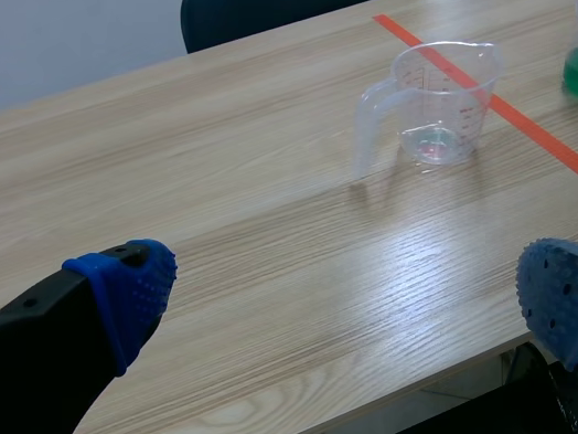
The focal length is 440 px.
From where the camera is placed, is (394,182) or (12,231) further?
(12,231)

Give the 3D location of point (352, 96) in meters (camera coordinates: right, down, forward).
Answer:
(0.076, -0.144, 0.525)

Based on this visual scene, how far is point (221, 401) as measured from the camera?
0.287 metres

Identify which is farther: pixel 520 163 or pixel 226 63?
pixel 226 63

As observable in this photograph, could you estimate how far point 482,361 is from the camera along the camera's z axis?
11.07 inches

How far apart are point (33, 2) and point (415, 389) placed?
810mm

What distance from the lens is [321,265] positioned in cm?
35.3

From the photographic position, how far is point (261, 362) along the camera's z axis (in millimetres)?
301

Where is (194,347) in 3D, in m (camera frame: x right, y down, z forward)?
(-0.070, 0.097, 0.320)

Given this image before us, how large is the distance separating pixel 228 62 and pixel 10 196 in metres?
0.333

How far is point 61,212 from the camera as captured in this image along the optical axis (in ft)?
1.509

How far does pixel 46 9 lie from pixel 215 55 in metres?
0.317

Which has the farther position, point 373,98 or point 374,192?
point 374,192

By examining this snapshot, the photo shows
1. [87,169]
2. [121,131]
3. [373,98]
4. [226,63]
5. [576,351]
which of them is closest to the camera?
[576,351]

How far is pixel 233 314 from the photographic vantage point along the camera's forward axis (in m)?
0.334

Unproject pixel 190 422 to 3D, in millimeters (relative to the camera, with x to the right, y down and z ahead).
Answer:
(-65, 135, 280)

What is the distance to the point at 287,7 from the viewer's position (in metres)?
0.725

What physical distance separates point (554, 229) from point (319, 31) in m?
0.470

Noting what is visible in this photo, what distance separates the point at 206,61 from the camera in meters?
0.657

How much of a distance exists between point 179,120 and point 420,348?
0.404 metres

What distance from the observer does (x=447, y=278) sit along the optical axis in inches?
12.71

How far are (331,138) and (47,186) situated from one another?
320 mm

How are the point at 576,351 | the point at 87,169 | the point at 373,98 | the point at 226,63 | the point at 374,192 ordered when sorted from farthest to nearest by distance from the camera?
the point at 226,63 > the point at 87,169 > the point at 374,192 > the point at 373,98 > the point at 576,351
